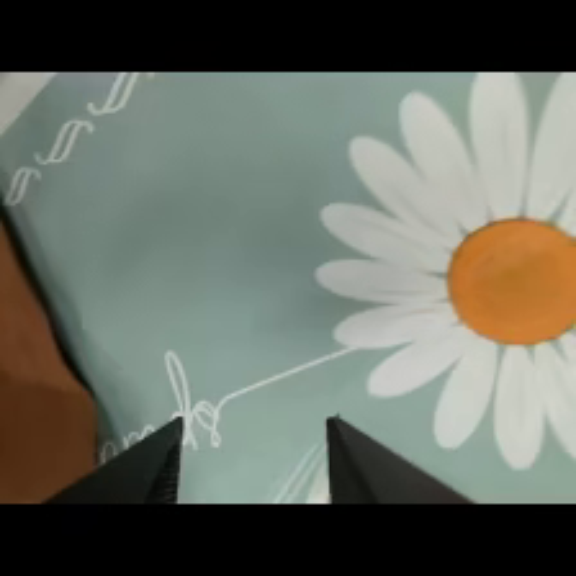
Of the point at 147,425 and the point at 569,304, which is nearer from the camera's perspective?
the point at 569,304

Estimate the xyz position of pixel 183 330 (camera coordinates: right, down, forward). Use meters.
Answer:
(-0.027, 0.004, 0.241)

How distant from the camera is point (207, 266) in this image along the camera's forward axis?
0.729 feet

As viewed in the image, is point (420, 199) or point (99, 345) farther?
point (99, 345)

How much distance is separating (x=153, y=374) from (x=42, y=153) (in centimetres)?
10.2

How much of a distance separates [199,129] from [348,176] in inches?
2.15

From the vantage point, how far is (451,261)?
18.1cm

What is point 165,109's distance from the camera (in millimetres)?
204

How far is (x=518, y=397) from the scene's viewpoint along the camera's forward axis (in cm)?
18.7

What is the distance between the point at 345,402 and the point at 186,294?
7.5 cm

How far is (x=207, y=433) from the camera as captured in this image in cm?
25.6

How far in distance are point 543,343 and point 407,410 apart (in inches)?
1.98

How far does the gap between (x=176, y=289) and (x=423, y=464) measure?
0.115 metres

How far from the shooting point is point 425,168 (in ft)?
0.571

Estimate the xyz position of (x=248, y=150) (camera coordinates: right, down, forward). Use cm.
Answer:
(-0.1, -5.7, 19.6)

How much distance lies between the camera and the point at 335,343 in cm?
20.8

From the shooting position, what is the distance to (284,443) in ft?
0.780

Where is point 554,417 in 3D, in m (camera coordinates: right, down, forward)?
(0.095, 0.031, 0.184)

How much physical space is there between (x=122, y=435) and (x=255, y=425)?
7.7cm

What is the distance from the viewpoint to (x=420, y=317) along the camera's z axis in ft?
0.630

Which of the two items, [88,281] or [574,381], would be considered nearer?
[574,381]
